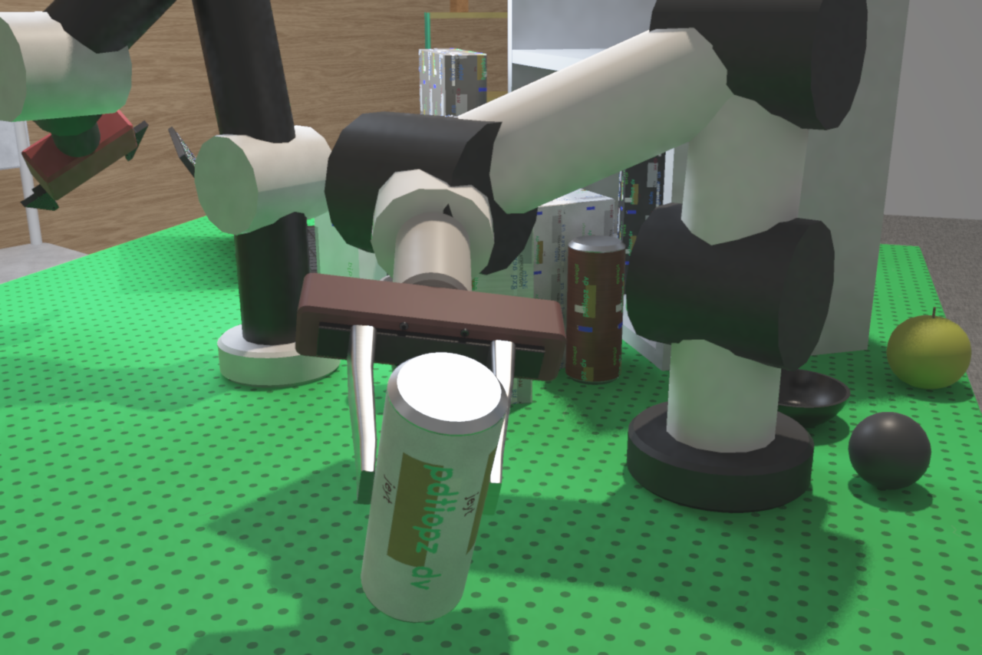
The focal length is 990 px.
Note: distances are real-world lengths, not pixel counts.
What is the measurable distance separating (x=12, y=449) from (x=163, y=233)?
82.0cm

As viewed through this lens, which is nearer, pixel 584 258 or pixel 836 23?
pixel 836 23

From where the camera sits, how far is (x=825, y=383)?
0.865m

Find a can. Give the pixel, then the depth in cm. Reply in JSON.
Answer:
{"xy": [594, 309], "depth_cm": 90.3}

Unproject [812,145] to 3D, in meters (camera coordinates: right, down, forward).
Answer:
(0.306, -0.173, 0.936)

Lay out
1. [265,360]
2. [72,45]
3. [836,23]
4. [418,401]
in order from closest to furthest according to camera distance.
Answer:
[418,401] < [836,23] < [72,45] < [265,360]

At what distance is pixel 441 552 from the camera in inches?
17.84

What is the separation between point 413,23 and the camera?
13.663 ft

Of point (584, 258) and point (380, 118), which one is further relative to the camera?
point (584, 258)

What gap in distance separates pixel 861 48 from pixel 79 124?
0.668 m

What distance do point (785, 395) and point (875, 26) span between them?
0.356 m

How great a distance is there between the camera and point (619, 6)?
137.8cm

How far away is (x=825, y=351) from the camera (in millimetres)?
1011

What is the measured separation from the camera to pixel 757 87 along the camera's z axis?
629 mm

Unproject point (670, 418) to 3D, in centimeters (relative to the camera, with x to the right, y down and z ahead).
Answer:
(13.4, 6.8, 73.3)

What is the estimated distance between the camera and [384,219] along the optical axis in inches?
24.99

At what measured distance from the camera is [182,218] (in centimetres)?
348.8

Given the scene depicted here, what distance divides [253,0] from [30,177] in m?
1.978
